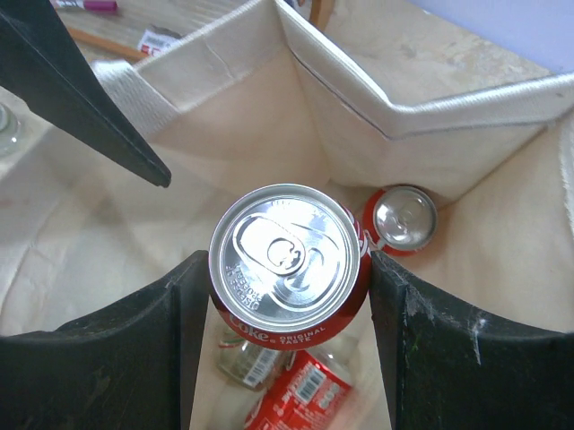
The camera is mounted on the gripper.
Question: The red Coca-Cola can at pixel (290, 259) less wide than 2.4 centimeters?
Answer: no

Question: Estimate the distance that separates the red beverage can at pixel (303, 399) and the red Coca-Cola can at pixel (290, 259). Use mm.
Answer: approx. 244 millimeters

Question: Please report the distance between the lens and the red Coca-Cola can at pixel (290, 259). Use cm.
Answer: approx. 12.2 centimeters

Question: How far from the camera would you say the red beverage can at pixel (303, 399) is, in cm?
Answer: approx. 31.6 centimeters

